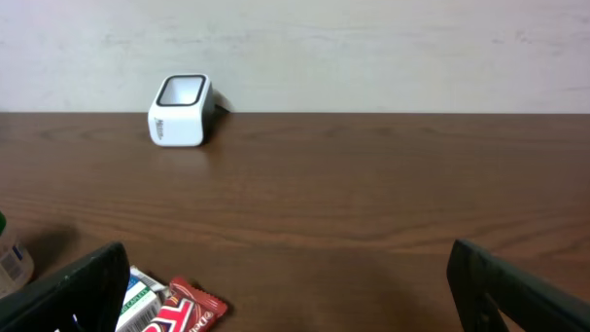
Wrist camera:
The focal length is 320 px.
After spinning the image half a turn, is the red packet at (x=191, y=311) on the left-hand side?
no

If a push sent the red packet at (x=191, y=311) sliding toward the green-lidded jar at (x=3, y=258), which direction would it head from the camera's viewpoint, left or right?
left

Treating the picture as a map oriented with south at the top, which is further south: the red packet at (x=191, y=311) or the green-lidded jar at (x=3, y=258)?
the green-lidded jar

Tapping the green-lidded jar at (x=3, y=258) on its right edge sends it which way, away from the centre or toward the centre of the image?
away from the centre

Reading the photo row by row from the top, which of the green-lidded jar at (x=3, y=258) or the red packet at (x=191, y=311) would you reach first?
the green-lidded jar

